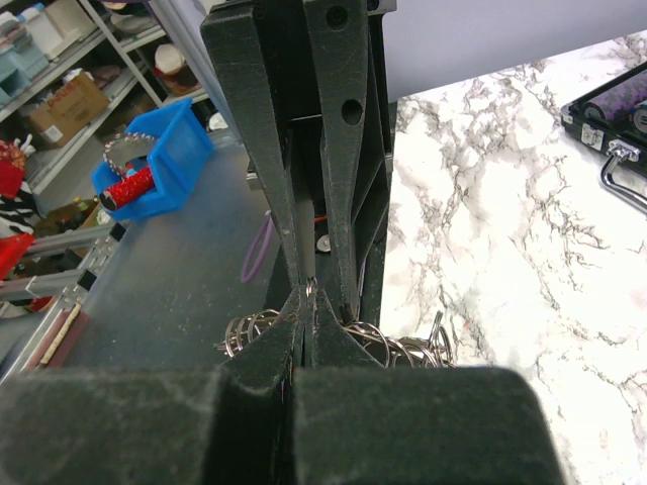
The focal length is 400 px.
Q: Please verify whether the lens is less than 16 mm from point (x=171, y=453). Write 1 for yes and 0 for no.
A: 0
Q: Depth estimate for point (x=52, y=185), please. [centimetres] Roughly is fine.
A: Estimated at 219 cm.
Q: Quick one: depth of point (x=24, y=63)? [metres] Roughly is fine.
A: Estimated at 1.87 m.
